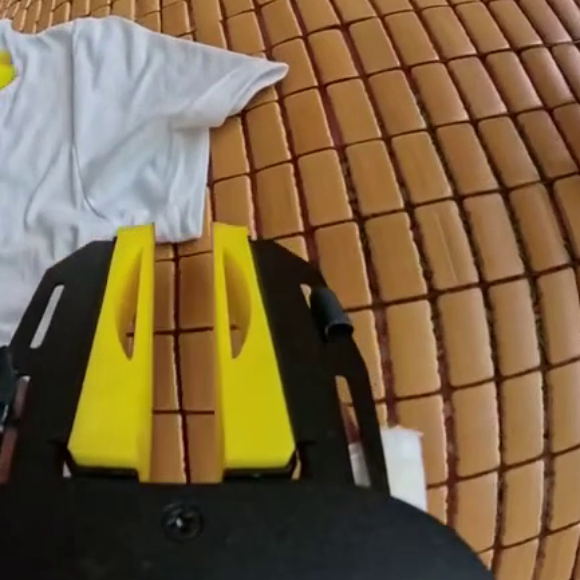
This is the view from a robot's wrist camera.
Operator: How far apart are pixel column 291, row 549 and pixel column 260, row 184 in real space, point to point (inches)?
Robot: 7in
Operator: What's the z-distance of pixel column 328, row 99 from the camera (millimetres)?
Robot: 204mm
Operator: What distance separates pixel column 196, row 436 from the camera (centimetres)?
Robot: 19cm
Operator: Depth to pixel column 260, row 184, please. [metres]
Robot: 0.20m
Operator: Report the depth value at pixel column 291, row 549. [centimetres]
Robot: 5cm
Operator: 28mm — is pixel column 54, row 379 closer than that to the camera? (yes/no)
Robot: no
